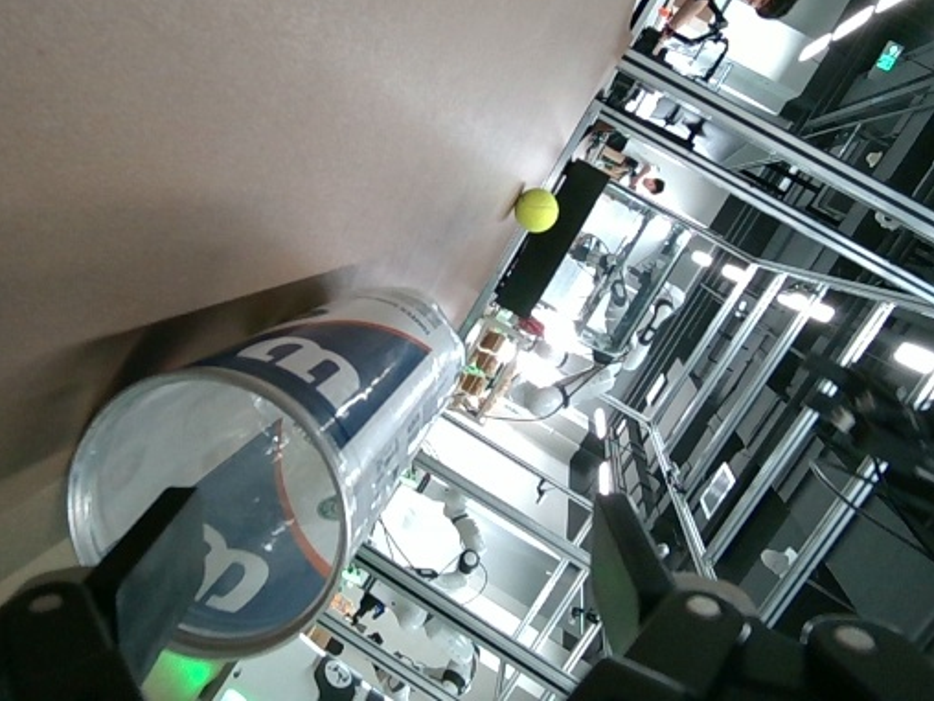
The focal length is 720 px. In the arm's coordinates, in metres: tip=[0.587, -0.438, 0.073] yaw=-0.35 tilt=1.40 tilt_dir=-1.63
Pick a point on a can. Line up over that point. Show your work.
Can: pixel (300, 494)
Where the gripper would land: (149, 380)
Offset right in the picture ≈ -0.012 m (as if seen from straight overhead; perspective puts the point's pixel right of the landing spot)
Offset up in the picture ≈ -0.049 m
Picture right, in the arm's axes = (cos(yaw), sin(yaw)) = (cos(-0.35), sin(-0.35)) = (0.939, -0.343)
Picture up, in the arm's axes = (-sin(yaw), cos(yaw)) = (0.343, 0.939)
Move = offset right * picture right + offset up * picture up = -0.012 * (0.939, -0.343) + (-0.049) * (0.343, 0.939) = (-0.028, -0.042) m
New position = tip + move = (0.587, -0.438) + (-0.028, -0.042) = (0.559, -0.480) m
Distance to move = sqrt((-0.028)^2 + (-0.042)^2) = 0.050 m
Lined up before the move (within 0.02 m)? 0.050 >= 0.02, so no
